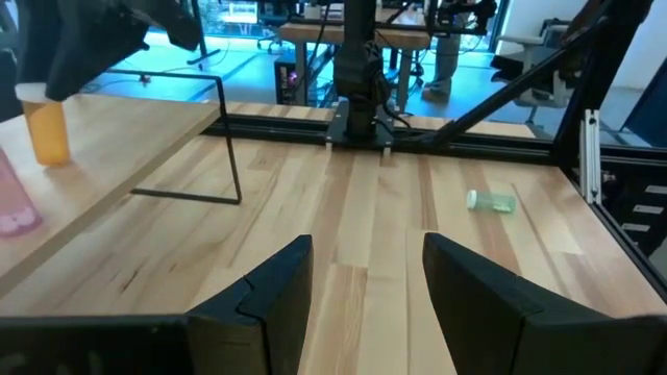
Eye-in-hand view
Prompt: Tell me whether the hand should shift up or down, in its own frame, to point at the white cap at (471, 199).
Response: down

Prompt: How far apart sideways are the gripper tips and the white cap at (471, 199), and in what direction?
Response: 0.185 m to the right

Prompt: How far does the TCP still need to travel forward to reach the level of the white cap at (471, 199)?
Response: 0.362 m

